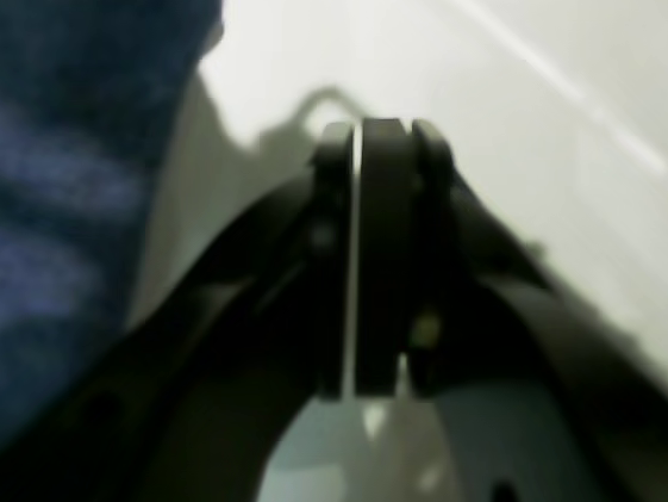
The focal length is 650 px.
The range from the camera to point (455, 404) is 3.7 inches.
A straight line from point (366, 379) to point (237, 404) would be 1.1 inches long.
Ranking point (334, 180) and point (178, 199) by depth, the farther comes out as point (178, 199).
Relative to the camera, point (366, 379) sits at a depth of 3.9 inches.
